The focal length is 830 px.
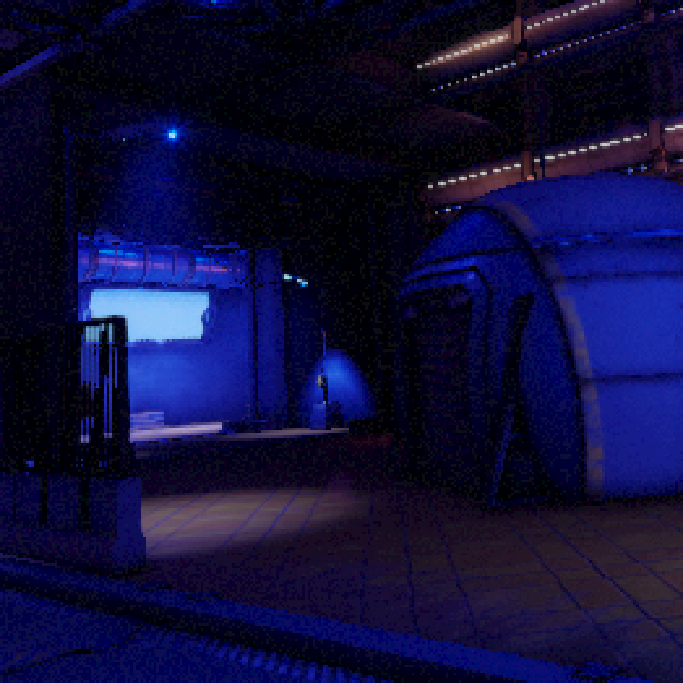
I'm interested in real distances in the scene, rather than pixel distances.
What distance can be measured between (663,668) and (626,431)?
6.47 metres

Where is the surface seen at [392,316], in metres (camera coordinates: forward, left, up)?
(32.31, -2.18, 1.04)

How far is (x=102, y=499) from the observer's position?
33.5 feet

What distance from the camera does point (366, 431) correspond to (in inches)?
1176

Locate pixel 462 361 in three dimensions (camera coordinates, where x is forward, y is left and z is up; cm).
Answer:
(1362, -207, -29)

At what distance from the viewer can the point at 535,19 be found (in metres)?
27.2

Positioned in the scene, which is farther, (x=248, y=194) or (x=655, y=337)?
(x=248, y=194)

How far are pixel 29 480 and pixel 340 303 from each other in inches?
934

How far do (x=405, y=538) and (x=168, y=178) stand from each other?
20.9 metres

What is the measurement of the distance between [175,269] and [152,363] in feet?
19.7

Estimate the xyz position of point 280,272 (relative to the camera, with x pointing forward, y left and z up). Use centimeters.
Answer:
(3697, 230, 311)

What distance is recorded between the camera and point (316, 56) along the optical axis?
23009 mm

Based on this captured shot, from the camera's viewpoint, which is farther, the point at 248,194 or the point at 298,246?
the point at 298,246

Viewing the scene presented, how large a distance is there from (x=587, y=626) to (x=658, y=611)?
25.3 inches

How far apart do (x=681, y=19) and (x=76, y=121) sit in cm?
1754

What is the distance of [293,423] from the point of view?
121ft

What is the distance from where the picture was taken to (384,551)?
9643 mm

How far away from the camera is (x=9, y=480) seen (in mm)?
11991

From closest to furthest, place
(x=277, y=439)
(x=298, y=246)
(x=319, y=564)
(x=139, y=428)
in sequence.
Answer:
(x=319, y=564) < (x=277, y=439) < (x=298, y=246) < (x=139, y=428)

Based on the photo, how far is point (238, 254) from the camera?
48.0 m

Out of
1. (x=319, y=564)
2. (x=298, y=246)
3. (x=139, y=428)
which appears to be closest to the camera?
(x=319, y=564)

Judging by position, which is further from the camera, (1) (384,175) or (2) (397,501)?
(1) (384,175)

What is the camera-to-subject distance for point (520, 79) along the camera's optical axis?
93.7ft
